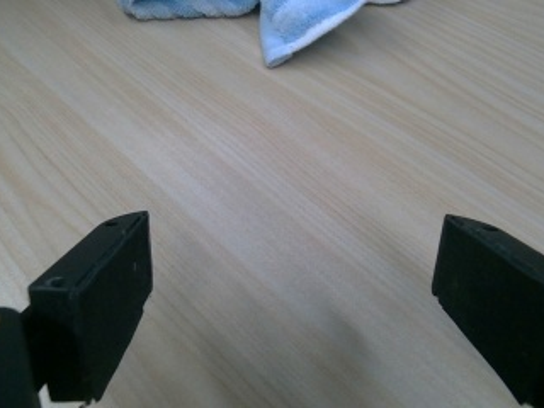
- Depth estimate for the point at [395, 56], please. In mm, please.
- 203 mm
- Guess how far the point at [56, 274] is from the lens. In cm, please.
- 6.3 cm
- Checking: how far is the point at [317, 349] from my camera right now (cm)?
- 12.4 cm
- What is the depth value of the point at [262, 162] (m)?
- 0.158 m
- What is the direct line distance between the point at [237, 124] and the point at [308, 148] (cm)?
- 3.4 cm
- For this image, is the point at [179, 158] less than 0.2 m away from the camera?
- yes
